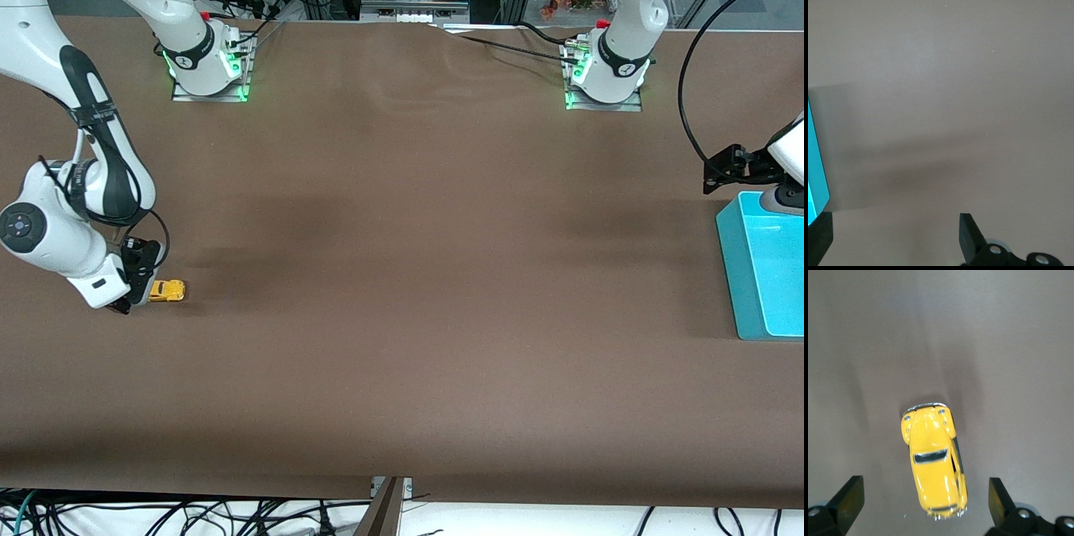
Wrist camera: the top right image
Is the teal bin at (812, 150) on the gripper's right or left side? Left
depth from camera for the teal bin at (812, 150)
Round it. Roughly 50 centimeters
